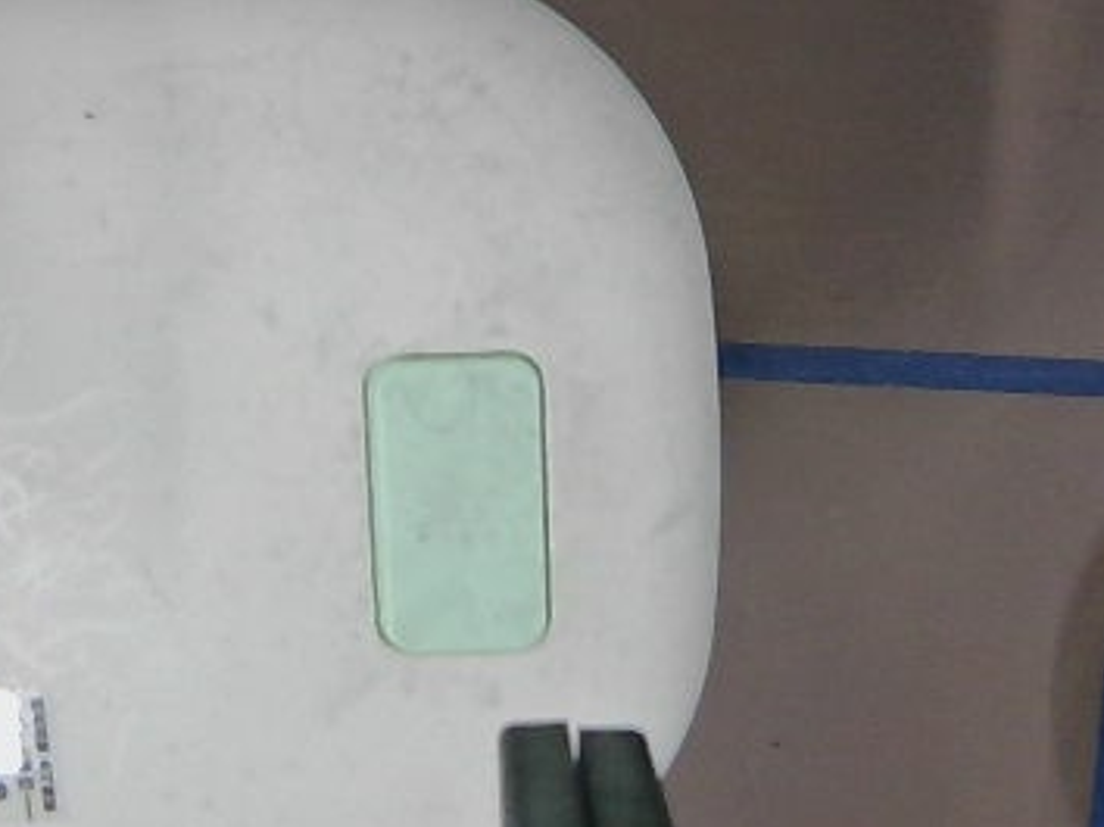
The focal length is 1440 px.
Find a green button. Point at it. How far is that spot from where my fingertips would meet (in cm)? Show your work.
Where the fingertips would meet: at (571, 826), depth ≈ 16.0 cm
Green button: at (450, 419), depth ≈ 20.7 cm
Ahead = object depth - fingertip depth = 20.7 - 16.0 = 4.7 cm
Right of the fingertips ≈ -1.4 cm
Down from the fingertips ≈ -4.1 cm
Distance = sqrt(ahead^2 + right^2 + down^2) = sqrt(4.7^2 + (-1.4)^2 + (-4.1)^2) = 6.4 cm
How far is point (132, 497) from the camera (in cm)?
21.1
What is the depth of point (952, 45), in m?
0.371
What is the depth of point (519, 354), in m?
0.206
